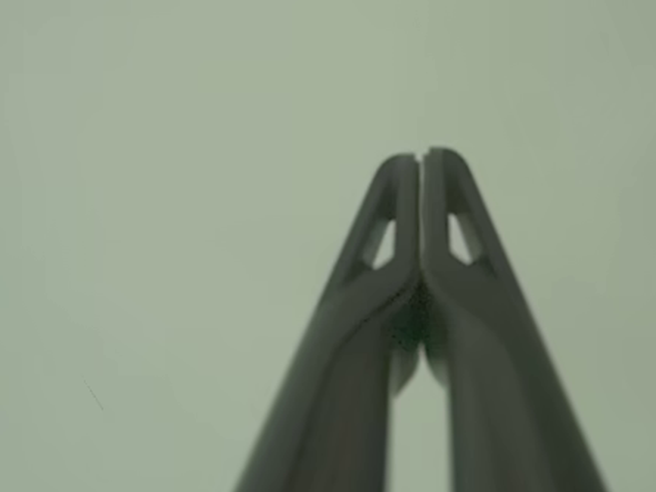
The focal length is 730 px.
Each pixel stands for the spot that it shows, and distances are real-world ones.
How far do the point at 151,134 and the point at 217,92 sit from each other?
0.206 ft

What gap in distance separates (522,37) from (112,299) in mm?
425

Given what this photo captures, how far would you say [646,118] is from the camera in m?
0.596

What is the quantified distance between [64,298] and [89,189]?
12.4 cm

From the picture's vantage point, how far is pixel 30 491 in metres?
0.855

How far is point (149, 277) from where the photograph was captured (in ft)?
2.195

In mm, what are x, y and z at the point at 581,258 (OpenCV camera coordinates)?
(246, 13, 700)

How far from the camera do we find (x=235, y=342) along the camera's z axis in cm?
73.2

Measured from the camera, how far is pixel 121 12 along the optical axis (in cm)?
51.1

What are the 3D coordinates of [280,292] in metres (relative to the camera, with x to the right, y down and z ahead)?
(-0.043, 0.042, 0.698)

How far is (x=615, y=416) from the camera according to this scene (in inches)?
34.24

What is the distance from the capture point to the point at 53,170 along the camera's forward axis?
0.590 m

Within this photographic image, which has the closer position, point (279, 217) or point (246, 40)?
point (246, 40)

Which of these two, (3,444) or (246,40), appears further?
(3,444)

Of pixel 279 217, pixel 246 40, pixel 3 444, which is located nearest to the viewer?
pixel 246 40

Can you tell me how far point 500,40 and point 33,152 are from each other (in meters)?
0.373

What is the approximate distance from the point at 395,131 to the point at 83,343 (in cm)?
35.8

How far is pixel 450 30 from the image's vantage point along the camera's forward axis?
53.8 cm

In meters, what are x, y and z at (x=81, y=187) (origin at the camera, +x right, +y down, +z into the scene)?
(-0.198, -0.048, 0.603)

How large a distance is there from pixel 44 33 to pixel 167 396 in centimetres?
39.5

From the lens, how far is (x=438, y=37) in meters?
0.541

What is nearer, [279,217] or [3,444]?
[279,217]

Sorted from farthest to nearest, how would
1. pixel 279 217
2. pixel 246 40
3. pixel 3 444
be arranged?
pixel 3 444, pixel 279 217, pixel 246 40
